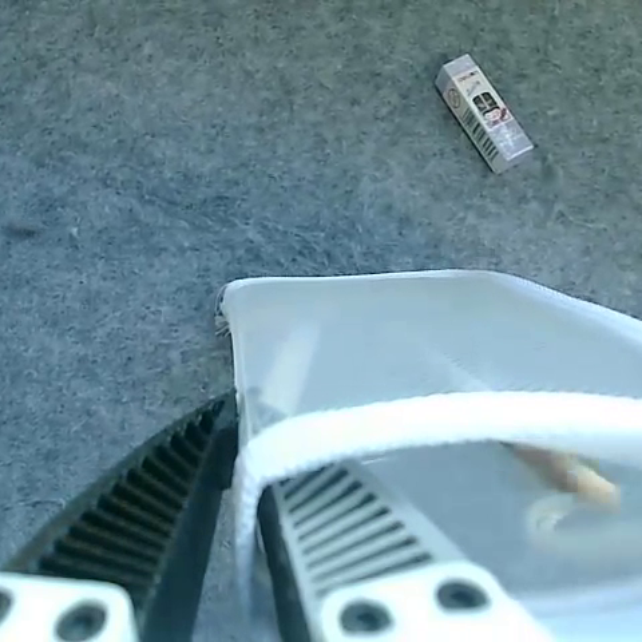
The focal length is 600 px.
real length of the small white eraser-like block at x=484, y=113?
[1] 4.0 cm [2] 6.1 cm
2
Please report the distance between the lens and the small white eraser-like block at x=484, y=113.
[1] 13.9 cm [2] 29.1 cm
2
